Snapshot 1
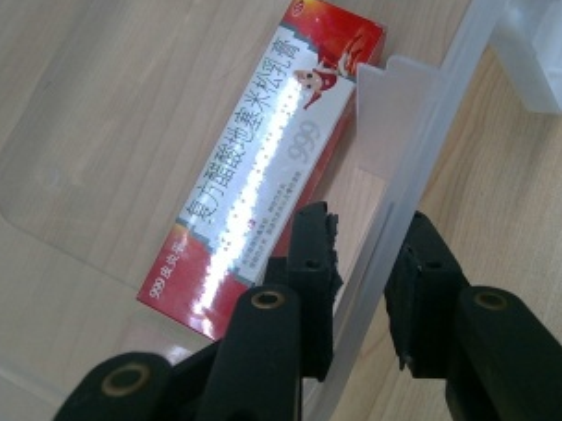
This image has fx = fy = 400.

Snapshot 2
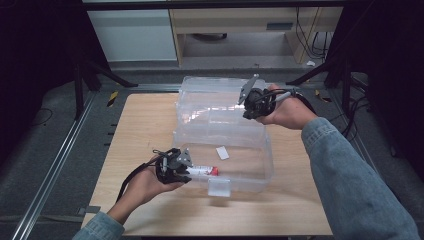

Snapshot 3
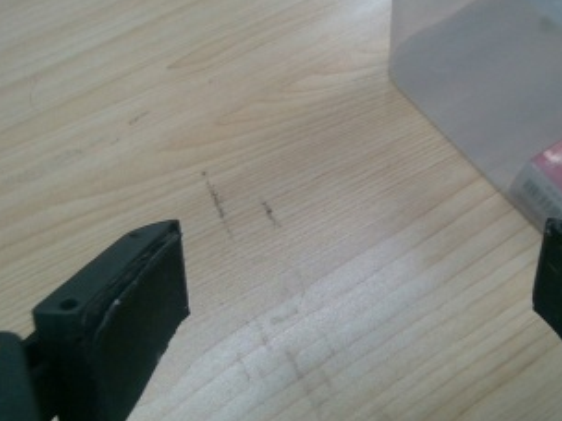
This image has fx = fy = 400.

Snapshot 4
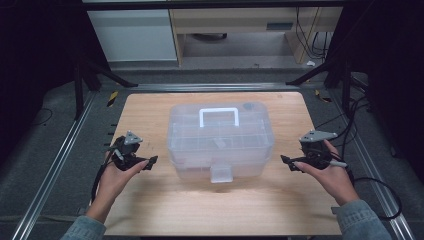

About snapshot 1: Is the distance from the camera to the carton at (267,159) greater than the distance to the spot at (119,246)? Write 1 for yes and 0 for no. 0
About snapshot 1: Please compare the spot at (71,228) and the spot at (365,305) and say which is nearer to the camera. The spot at (365,305) is nearer.
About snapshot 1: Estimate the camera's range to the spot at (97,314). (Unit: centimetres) Approximately 19.1 cm.
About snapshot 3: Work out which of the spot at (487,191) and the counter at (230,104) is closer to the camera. Looks like the spot at (487,191).
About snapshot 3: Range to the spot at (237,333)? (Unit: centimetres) The depth is 17.4 cm.
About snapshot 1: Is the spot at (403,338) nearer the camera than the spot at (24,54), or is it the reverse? The closer one is the spot at (403,338).
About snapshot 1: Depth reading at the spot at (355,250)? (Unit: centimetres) Maybe 17.6 cm.
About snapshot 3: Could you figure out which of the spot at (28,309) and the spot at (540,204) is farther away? The spot at (28,309), by depth.
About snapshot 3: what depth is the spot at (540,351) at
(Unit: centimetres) Approximately 15.1 cm.
